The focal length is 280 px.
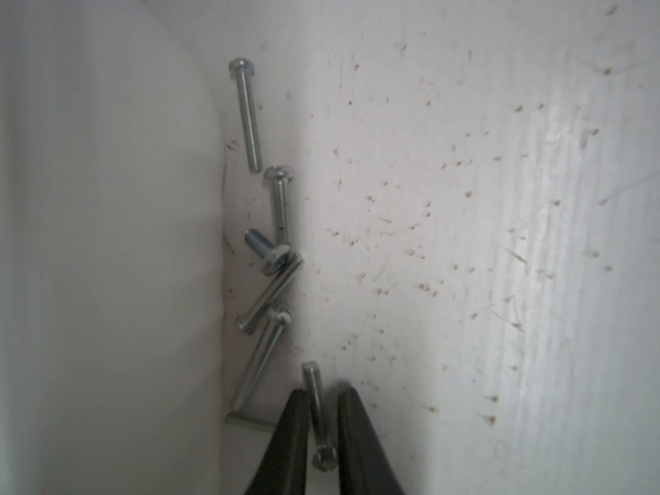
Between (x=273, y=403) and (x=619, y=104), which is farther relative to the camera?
(x=273, y=403)

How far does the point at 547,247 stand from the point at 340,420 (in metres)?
0.079

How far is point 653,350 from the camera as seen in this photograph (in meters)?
0.079

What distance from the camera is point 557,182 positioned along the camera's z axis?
7.9 cm

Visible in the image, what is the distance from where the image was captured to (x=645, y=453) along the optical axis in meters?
0.082

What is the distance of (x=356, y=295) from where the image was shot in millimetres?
94

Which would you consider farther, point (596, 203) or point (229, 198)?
point (229, 198)

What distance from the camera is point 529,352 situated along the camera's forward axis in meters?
0.085

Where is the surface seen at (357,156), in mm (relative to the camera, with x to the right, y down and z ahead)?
(9, -27, 89)

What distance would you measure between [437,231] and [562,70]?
5.1cm

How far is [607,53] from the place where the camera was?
7.3cm

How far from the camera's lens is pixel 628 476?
84 mm

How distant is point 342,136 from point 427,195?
0.106 ft

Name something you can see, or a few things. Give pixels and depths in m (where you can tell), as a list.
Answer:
- storage box (105, 257)
- desk (491, 215): 0.083 m

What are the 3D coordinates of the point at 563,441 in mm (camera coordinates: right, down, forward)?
(71, 55, 86)

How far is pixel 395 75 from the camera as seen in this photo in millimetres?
84
